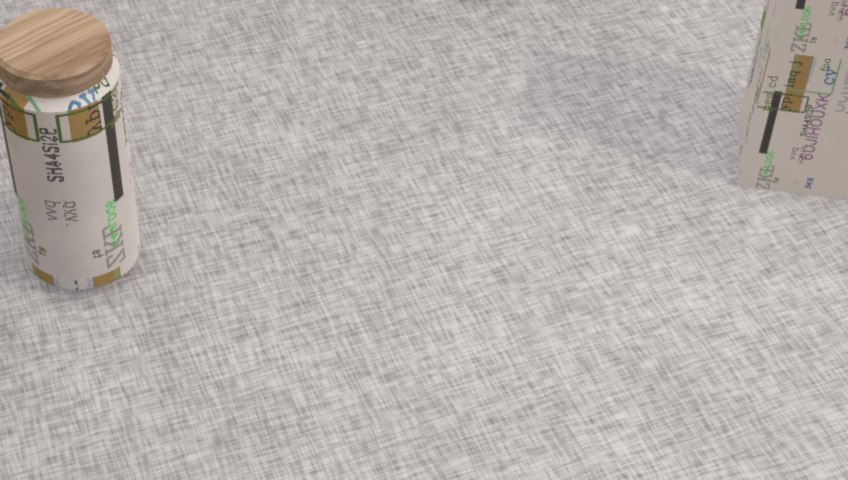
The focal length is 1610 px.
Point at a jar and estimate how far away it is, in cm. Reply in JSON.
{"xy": [68, 147], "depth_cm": 80.3}
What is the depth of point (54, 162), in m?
0.809
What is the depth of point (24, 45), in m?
0.790
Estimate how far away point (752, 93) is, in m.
0.951
